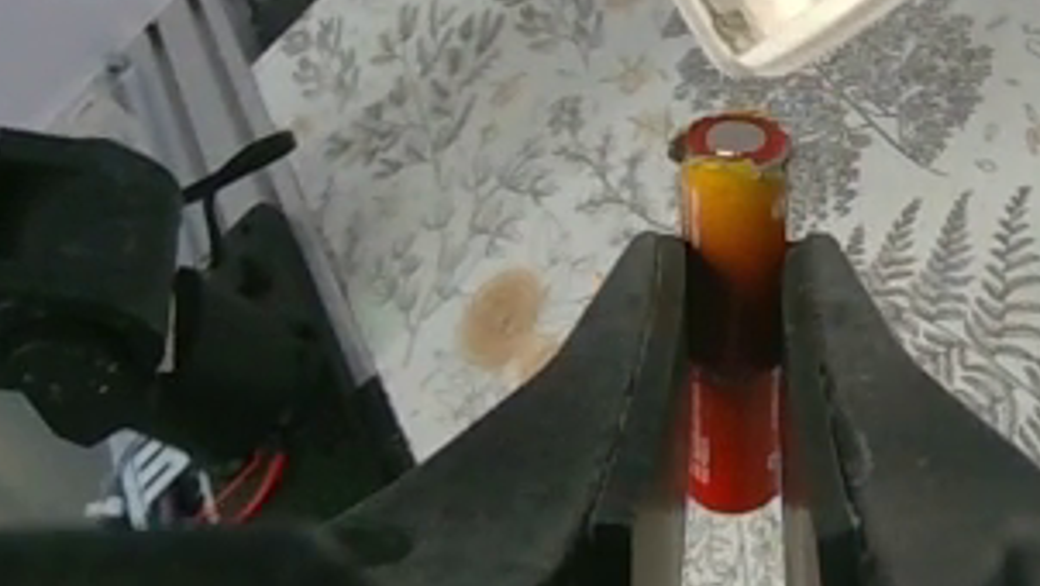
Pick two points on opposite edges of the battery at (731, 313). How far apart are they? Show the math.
Physical span ≈ 4.0 cm
Edges: (731, 115), (731, 511)
Span in the image = 511 − 115 = 396 px
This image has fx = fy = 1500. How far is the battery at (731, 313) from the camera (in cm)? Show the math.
Distance = focal length × physical span / span in the image = 1500 × 4.0 / 396 = 15.2 cm
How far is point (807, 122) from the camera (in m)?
0.52
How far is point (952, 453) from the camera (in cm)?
8.8
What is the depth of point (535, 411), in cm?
9.6
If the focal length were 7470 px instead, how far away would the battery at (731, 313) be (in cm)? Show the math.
Distance = focal length × physical span / span in the image = 7470 × 4.0 / 396 = 75.5 cm
